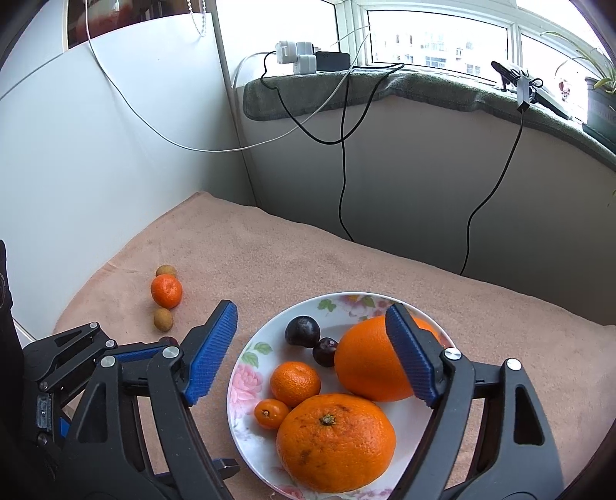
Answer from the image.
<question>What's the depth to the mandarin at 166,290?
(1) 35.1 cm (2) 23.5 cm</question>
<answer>2</answer>
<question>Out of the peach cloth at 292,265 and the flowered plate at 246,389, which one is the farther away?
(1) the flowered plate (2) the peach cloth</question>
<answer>2</answer>
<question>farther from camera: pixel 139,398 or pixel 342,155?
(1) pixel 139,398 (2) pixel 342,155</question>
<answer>2</answer>
